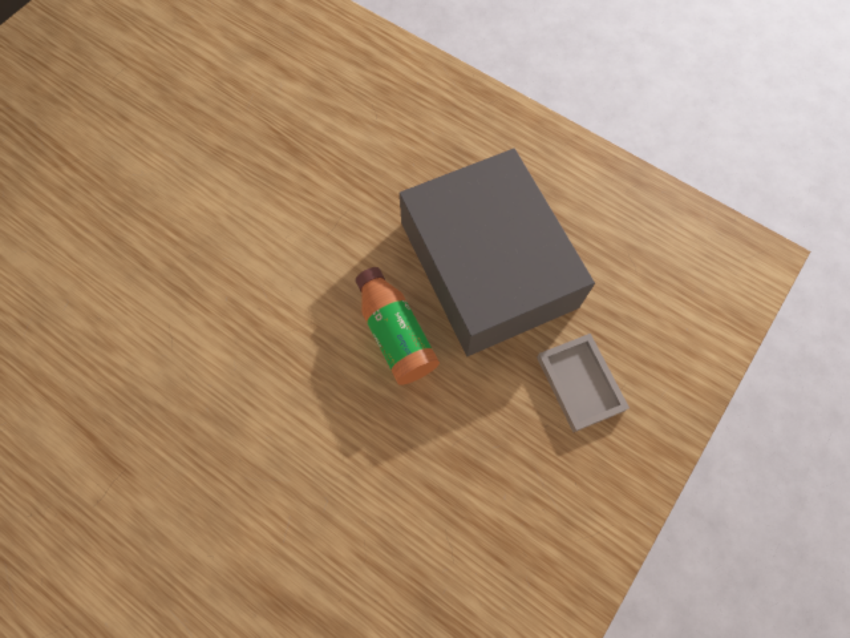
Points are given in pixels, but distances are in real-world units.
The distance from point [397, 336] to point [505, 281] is 12.1 cm.
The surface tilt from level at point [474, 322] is 1°.
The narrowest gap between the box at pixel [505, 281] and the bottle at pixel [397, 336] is 3.2 cm.
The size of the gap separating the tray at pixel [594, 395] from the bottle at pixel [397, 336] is 10.6 cm.
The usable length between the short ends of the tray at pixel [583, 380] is 7.4 cm.
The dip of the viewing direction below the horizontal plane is 69°.
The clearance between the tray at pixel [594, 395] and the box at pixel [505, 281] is 3.1 cm.
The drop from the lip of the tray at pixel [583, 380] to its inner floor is 0.8 cm.
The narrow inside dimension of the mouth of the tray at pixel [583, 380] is 4.7 cm.
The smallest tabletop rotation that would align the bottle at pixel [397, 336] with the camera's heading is 27°.
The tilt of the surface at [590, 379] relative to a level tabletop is 0°.
